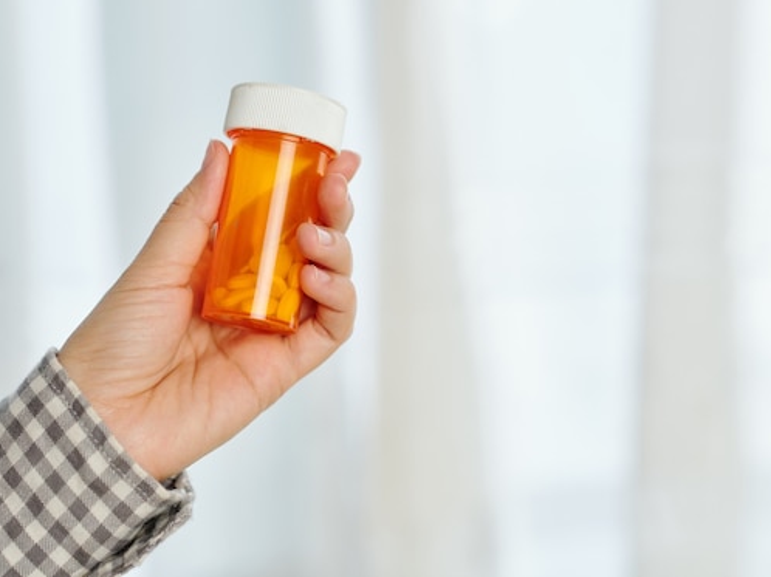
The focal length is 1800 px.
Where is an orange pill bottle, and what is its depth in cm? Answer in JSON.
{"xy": [268, 204], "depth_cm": 57.2}
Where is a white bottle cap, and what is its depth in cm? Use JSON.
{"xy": [285, 112], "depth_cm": 56.3}
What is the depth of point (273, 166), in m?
0.57
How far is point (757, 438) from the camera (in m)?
0.71
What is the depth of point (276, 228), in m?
0.57
